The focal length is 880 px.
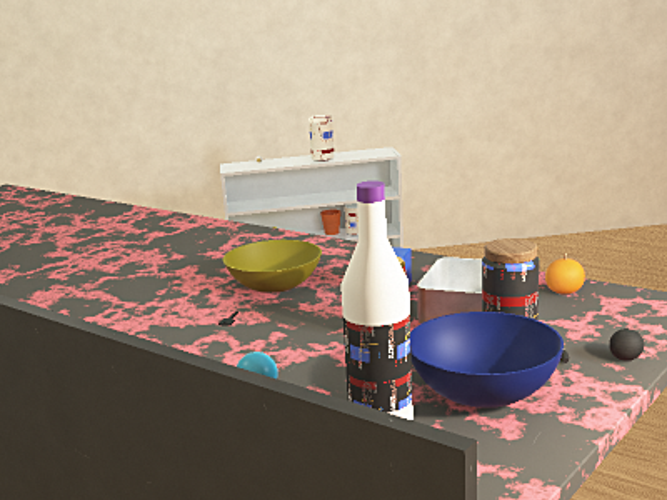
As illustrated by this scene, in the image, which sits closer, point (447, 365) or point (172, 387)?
point (172, 387)

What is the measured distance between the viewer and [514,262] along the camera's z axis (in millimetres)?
1195

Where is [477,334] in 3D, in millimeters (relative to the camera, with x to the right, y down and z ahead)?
(193, 114, 1204)

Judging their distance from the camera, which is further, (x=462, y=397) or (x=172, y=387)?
(x=462, y=397)

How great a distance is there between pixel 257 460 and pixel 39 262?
1050mm

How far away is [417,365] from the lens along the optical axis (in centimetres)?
108.6

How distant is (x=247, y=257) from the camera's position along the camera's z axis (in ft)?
5.25

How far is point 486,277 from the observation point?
1223mm

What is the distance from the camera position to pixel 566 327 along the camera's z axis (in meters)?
1.31

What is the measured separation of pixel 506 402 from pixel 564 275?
0.40m

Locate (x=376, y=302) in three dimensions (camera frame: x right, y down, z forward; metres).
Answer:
(0.046, 0.058, 0.974)

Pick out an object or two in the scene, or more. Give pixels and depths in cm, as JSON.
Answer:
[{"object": "ball", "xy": [626, 344], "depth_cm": 118.0}, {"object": "bottle", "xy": [376, 314], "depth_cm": 97.8}, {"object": "bowl", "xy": [269, 260], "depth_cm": 161.1}, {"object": "jar", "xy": [511, 277], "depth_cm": 119.9}]

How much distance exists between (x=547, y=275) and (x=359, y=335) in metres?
0.54

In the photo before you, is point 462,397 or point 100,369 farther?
point 462,397

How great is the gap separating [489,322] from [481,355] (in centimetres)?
4.6

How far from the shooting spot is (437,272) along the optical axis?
4.751 ft

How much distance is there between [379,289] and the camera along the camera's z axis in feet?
3.19

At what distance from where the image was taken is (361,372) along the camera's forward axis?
3.306 ft
